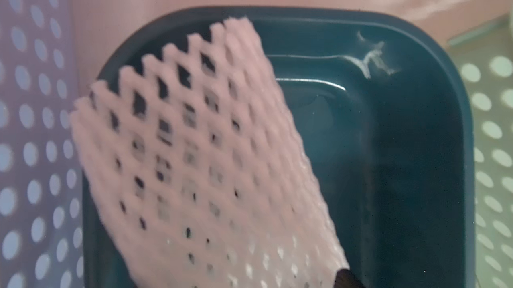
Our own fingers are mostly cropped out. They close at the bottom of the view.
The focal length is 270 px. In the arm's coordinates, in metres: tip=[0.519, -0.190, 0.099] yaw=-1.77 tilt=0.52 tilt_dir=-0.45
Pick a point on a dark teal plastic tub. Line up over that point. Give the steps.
Dark teal plastic tub: pixel (445, 85)
Spot straight below the gripper: (231, 224)
Error right in the picture ~ 0.090 m
Error up in the picture ~ 0.072 m
Picture right, in the arm's axes = (cos(yaw), sin(yaw)) = (cos(-1.77), sin(-1.77)) = (-0.198, -0.980)
Picture up, in the arm's axes = (-sin(yaw), cos(yaw)) = (0.980, -0.198)
Move = error right * picture right + error up * picture up = 0.090 * (-0.198, -0.980) + 0.072 * (0.980, -0.198) = (0.053, -0.102) m
Target = tip + move = (0.519, -0.190) + (0.053, -0.102) = (0.572, -0.292) m
Length of the move = sqrt(0.053**2 + (-0.102)**2) = 0.115 m
Lined up to begin with (within 0.02 m)? 0.115 >= 0.02, so no
